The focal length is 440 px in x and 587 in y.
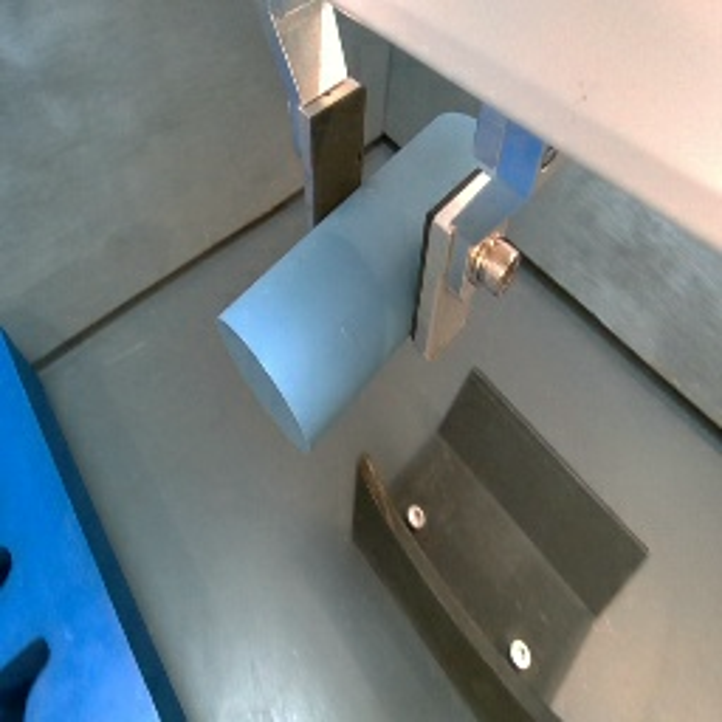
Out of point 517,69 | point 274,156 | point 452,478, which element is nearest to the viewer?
point 517,69

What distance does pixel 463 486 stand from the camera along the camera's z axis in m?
0.274

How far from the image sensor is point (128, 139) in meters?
0.319

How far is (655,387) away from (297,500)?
0.874ft

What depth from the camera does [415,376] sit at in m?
0.318

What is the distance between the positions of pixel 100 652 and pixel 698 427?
0.376 meters

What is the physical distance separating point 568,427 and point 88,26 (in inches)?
15.40

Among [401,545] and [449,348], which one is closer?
[401,545]

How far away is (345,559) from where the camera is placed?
10.20 inches

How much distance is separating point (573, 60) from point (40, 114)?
346 mm

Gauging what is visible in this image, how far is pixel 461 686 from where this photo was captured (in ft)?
0.741

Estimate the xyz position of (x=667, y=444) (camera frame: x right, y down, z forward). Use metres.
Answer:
(0.217, 0.041, 0.302)

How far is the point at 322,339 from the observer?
4.68 inches

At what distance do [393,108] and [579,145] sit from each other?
1.304ft

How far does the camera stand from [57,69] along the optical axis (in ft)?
0.968

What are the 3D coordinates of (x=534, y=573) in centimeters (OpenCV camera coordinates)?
(10.4, 9.0, 25.2)

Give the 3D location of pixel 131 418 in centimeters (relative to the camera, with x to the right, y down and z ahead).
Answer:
(-14.8, 2.7, 29.3)

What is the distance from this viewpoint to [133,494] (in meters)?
0.271

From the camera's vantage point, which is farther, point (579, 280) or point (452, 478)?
point (579, 280)

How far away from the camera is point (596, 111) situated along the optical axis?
6.2cm

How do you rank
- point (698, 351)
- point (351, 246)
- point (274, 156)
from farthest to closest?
point (274, 156), point (698, 351), point (351, 246)

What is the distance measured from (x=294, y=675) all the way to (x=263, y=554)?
0.173 feet

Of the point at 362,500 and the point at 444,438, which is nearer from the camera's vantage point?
the point at 362,500
